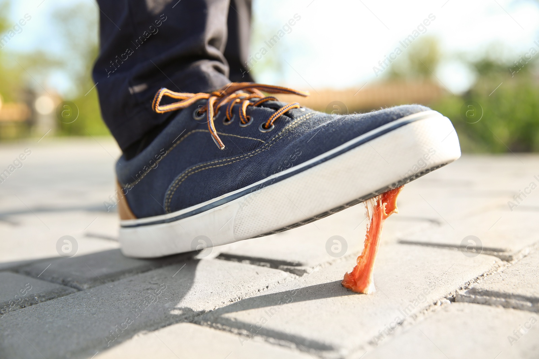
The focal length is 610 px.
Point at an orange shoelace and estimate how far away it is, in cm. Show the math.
Location: (229, 100)
Edges: (151, 105), (308, 95)
Apparent size = √((308 − 151)² + (105 − 95)²) = 157 px
Physical size ≈ 13.8 cm
Distance = focal length × physical size ÷ apparent size = 610 × 13.8 ÷ 157 = 53.6 cm
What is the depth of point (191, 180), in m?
0.52
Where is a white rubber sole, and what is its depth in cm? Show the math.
Location: (302, 189)
Edges: (124, 253), (456, 135)
Apparent size = √((456 − 124)² + (253 − 135)²) = 352 px
Physical size ≈ 26.0 cm
Distance = focal length × physical size ÷ apparent size = 610 × 26.0 ÷ 352 = 45.1 cm
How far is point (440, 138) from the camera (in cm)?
43.2
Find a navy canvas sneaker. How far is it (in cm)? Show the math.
Location: (264, 166)
Edges: (118, 193), (452, 131)
Apparent size = √((452 − 118)² + (193 − 131)²) = 340 px
Physical size ≈ 27.3 cm
Distance = focal length × physical size ÷ apparent size = 610 × 27.3 ÷ 340 = 49.0 cm
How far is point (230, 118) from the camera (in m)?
0.52
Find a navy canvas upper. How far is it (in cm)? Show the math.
Location: (243, 153)
Edges: (120, 183), (426, 107)
Apparent size = √((426 − 120)² + (183 − 107)²) = 315 px
Physical size ≈ 26.3 cm
Distance = focal length × physical size ÷ apparent size = 610 × 26.3 ÷ 315 = 50.9 cm
